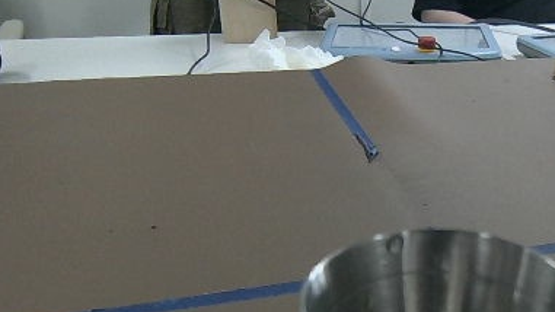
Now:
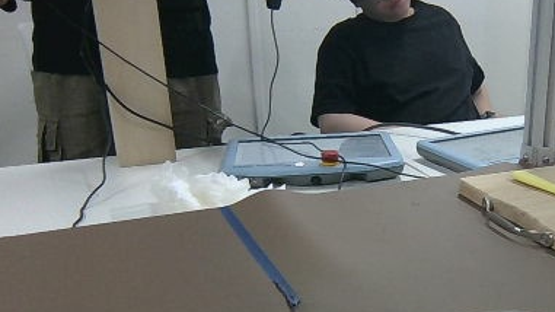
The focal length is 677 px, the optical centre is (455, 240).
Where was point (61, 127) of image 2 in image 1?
[172, 6]
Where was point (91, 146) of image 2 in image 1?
[198, 26]
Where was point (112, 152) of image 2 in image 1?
[218, 28]
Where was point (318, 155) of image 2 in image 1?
[415, 40]
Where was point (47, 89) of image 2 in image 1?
out of view
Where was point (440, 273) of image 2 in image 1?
[524, 142]
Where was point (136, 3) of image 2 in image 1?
out of view
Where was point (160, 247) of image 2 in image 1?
[250, 97]
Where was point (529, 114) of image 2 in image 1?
out of view
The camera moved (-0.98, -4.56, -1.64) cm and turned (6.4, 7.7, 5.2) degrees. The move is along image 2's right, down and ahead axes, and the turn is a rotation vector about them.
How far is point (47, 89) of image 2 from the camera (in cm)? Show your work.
Same point in image 1: out of view, so can't triangulate
Estimated depth ≈ 136.9 cm
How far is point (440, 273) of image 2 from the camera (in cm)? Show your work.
Same point in image 1: (524, 142)
Lens distortion: small
With the camera's turn undone = (524, 142) rotated by (-6.4, -7.7, -5.2) degrees = (427, 217)
Disparity in y = 217 - 273 = -56 px
Pixels from centre = 217 - 240 = -23 px
Depth = (focal length * move down - pixels from centre * move ahead) / disparity = (677 * (-4.56) - (-23) * (-1.64)) / (-56) = (-3087.12 - 37.72) / (-56) = -3124.84 / (-56) = 55.8 cm
